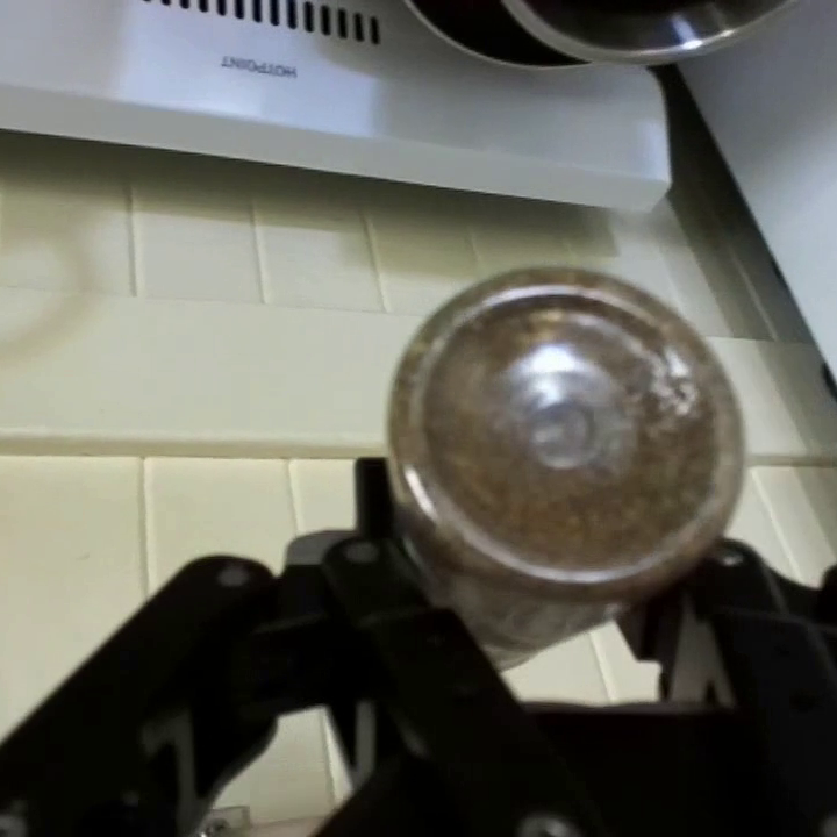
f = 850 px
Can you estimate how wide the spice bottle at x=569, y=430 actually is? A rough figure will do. 5 cm or so.
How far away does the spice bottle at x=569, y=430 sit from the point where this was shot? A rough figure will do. 12 cm from the camera.
